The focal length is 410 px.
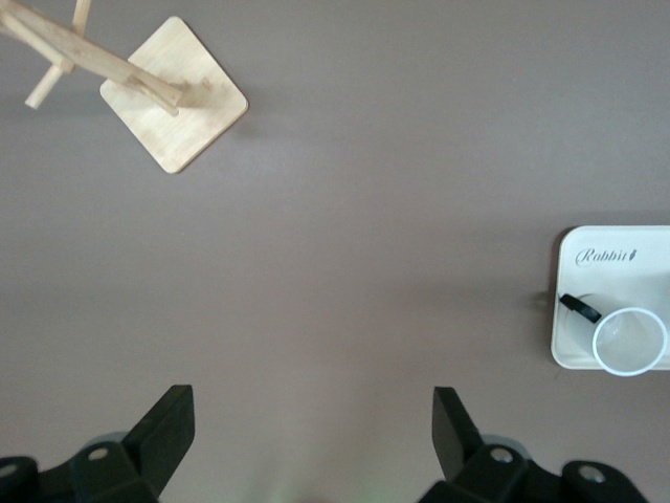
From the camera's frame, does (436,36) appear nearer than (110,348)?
Yes

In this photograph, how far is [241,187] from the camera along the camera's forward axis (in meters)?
0.61

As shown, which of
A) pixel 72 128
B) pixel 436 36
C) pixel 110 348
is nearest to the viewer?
pixel 436 36

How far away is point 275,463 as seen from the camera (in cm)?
68.3

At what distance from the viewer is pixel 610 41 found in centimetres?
55.2

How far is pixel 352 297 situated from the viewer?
0.63 m

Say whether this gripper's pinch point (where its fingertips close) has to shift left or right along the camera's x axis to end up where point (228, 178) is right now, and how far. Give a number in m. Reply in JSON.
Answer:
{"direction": "left", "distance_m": 0.154}

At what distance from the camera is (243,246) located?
24.55 inches

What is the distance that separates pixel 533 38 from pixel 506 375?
19.55 inches

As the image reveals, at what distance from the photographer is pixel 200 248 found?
24.70 inches

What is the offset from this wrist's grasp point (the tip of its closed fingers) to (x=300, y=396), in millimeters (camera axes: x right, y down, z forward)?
(-51, 167, 496)

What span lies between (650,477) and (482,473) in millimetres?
791

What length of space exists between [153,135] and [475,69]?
474 mm

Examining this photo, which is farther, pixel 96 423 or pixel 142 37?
pixel 96 423

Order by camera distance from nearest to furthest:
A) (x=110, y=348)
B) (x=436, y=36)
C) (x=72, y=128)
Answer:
1. (x=436, y=36)
2. (x=72, y=128)
3. (x=110, y=348)

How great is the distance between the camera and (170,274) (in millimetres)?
636

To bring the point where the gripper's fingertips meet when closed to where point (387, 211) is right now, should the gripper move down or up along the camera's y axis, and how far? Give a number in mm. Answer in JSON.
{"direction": "up", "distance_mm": 129}

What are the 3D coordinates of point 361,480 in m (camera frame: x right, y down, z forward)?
(0.039, 0.378, 0.680)

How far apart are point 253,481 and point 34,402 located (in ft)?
1.30

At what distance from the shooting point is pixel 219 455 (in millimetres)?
685

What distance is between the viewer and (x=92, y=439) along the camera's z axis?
0.69 metres

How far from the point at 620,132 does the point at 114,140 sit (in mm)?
738

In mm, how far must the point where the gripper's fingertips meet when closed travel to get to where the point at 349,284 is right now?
463

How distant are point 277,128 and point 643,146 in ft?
1.72

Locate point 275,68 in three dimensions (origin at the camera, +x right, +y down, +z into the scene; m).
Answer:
(-0.090, -0.268, 0.579)

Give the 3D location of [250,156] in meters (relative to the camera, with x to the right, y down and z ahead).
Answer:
(-0.130, -0.147, 0.601)
